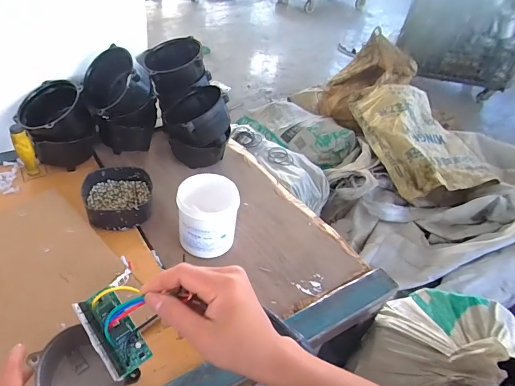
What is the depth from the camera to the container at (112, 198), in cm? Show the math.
Edge pixels: (81, 197), (152, 197)
True span parallel to the image plane ≈ 12.5 cm
Span in pixels = 152 − 81 = 71 px
Focal length ≈ 360 px
Depth = focal length × true span ÷ span in pixels = 360 × 12.5 ÷ 71 = 63.4 cm
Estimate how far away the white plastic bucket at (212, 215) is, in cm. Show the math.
Edge pixels: (208, 173), (208, 259)
True span parallel to the image plane ≈ 13.7 cm
Span in pixels = 259 − 173 = 86 px
Depth = focal length × true span ÷ span in pixels = 360 × 13.7 ÷ 86 = 57.3 cm
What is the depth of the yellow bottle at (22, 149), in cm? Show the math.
Edge pixels: (15, 123), (35, 175)
True span parallel to the image plane ≈ 10.6 cm
Span in pixels = √((35 − 15)² + (175 − 123)²) = 56 px
Depth = focal length × true span ÷ span in pixels = 360 × 10.6 ÷ 56 = 68.1 cm
